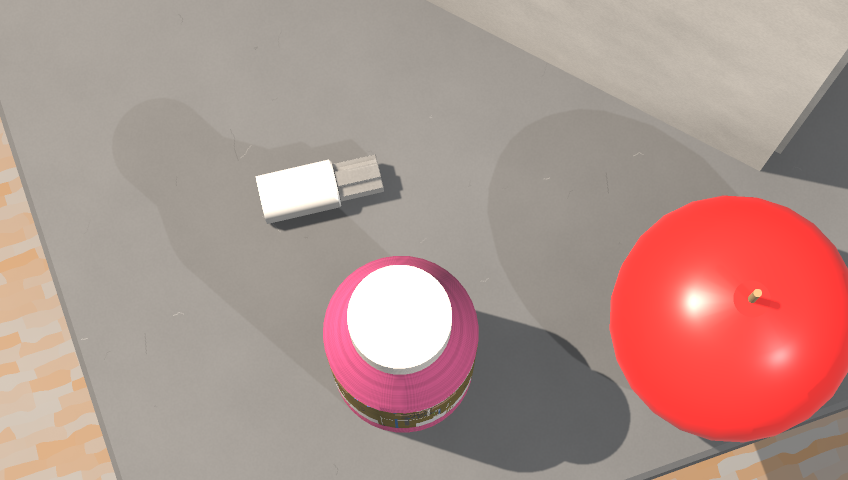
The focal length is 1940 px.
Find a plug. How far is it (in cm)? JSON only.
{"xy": [317, 187], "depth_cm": 64.3}
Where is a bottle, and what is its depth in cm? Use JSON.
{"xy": [401, 342], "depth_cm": 55.1}
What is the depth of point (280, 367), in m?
0.645
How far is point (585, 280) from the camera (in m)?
0.650
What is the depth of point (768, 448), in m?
1.529
